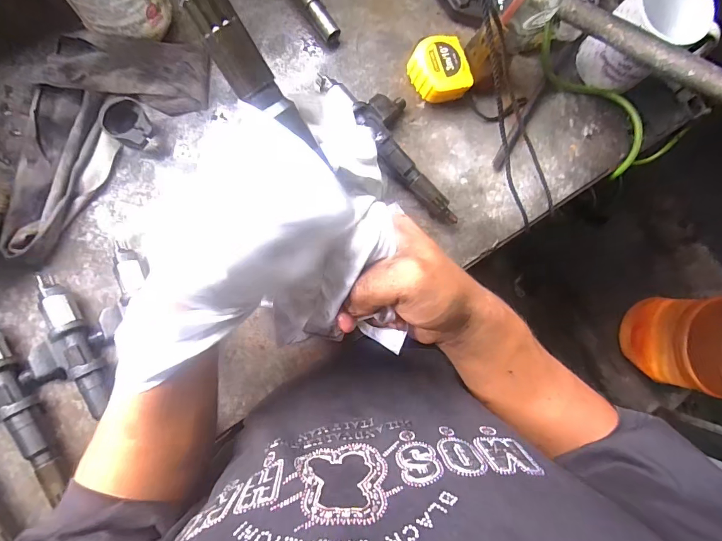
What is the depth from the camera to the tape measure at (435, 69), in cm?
42.8
